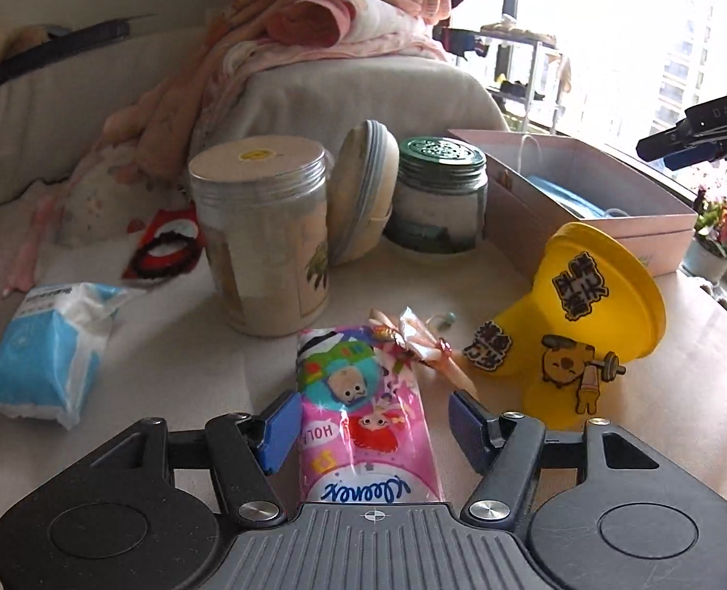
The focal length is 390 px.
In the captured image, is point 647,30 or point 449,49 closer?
point 647,30

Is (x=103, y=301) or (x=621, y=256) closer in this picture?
(x=621, y=256)

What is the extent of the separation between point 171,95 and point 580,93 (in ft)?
7.972

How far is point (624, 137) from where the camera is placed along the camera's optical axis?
181.7cm

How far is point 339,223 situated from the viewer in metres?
0.236

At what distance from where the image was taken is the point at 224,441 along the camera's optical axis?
0.273 feet

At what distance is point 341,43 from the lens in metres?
0.325

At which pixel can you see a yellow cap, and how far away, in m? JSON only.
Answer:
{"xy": [582, 318], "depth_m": 0.174}

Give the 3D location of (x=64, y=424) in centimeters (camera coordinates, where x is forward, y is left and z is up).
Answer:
(14.8, 15.3, -6.5)

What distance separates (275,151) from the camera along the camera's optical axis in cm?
19.7

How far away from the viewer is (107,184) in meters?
0.393

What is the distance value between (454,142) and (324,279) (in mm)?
150

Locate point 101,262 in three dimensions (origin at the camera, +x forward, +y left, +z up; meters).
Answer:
(0.286, 0.229, 0.029)

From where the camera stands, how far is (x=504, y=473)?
0.231 feet

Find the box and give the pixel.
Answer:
(597,208)

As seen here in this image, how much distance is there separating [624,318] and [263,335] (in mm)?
200

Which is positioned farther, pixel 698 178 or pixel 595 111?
pixel 595 111

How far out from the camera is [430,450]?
0.149 m

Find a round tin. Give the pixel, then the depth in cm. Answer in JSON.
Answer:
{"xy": [362, 193], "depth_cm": 22.5}

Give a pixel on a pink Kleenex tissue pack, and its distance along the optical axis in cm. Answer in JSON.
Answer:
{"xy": [367, 418], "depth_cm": 15.8}

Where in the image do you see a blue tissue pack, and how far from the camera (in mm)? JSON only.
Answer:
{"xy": [53, 344], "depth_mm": 160}

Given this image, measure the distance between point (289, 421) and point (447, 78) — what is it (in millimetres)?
377
